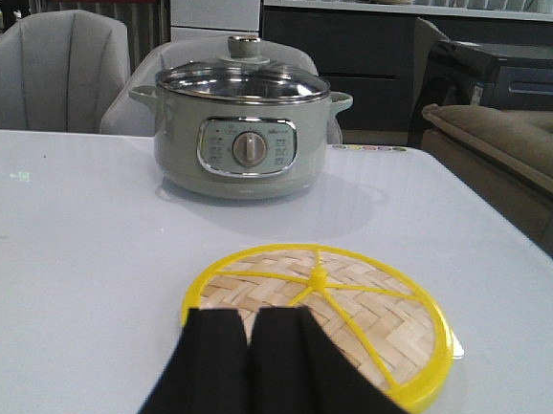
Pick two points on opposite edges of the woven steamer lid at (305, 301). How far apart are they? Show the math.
Actual span ~ 21.6 cm
Endpoints: (212, 264), (451, 359)
Span in the image = sqrt((451 - 212)**2 + (359 - 264)**2) = 257 px
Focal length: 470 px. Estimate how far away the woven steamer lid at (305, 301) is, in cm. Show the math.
Depth = focal length * actual span / span in the image = 470 * 21.6 / 257 = 39.5 cm
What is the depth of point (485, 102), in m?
1.74
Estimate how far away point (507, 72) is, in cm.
169.2
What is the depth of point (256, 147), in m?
0.56
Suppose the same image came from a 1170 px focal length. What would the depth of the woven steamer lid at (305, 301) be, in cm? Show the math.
Depth = focal length * actual span / span in the image = 1170 * 21.6 / 257 = 98.3 cm
